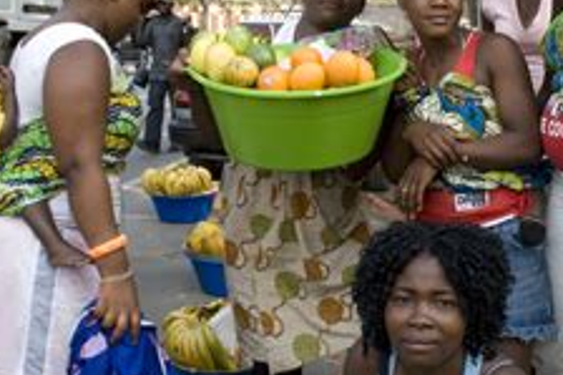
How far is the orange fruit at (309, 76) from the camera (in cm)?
246.5
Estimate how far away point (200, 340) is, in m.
3.78
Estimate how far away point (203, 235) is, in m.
5.48
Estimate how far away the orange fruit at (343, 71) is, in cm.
252.1
